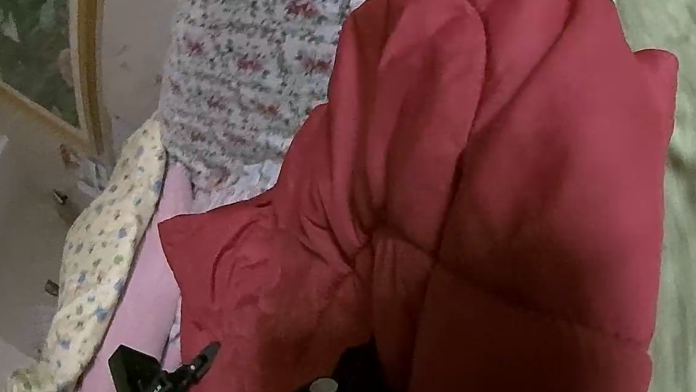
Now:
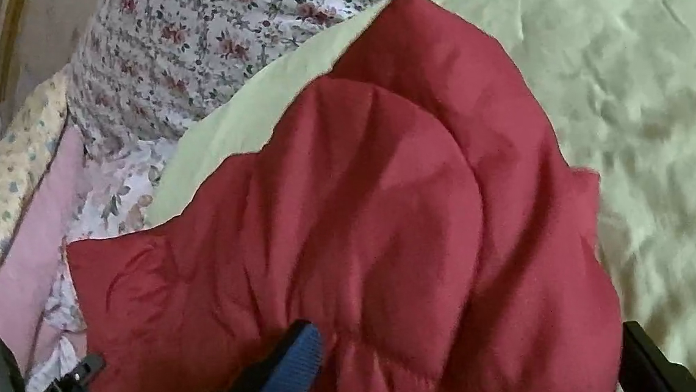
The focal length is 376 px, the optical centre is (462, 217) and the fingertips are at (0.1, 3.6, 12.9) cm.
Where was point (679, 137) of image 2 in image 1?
out of view
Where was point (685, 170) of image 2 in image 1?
out of view
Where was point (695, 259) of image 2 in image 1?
out of view
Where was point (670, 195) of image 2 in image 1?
out of view
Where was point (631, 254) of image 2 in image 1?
out of view
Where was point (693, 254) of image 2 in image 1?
out of view
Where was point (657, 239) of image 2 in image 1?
out of view
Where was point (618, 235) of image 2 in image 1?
out of view
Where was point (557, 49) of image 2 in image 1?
[657, 7]
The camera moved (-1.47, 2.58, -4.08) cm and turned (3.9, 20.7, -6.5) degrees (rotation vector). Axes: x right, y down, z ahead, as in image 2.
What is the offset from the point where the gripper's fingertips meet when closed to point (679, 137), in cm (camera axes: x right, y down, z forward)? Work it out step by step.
In image 1: out of view, so can't triangulate
Depth ≈ 19.4 cm
Right of the camera ≈ 13.0 cm
Down from the camera ≈ -4.7 cm
Offset = (right, down, depth) - fingertips = (13.0, -4.7, 19.4) - (0.1, 3.6, 12.9) = (12.9, -8.3, 6.5) cm
Between the fingers? no
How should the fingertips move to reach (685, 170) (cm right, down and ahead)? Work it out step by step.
In image 1: out of view, so can't triangulate
Depth ≈ 18.4 cm
Right of the camera ≈ 12.6 cm
Down from the camera ≈ -2.7 cm
Offset = (right, down, depth) - fingertips = (12.6, -2.7, 18.4) - (0.1, 3.6, 12.9) = (12.5, -6.3, 5.5) cm
Between the fingers? no
